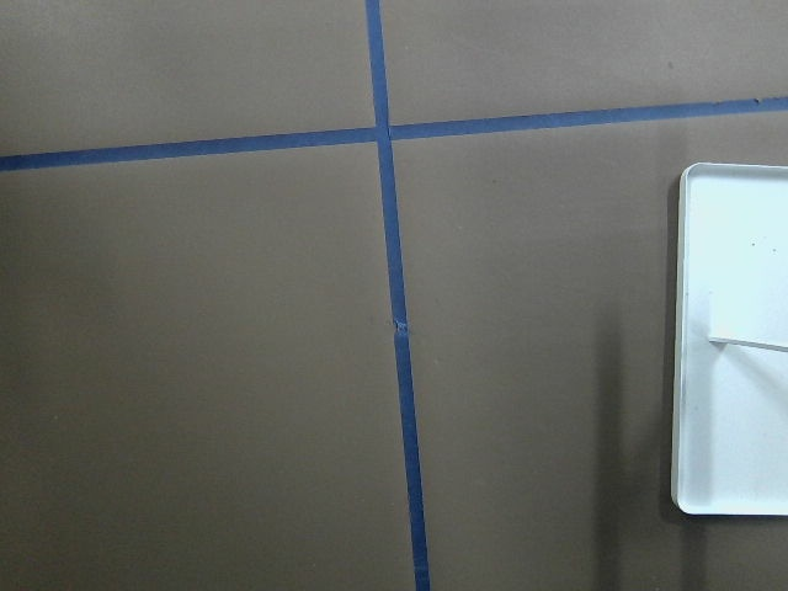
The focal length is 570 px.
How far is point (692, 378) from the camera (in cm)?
39.7
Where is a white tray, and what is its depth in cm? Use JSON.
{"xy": [731, 296], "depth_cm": 39.9}
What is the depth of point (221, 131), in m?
0.391
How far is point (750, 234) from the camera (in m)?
0.400
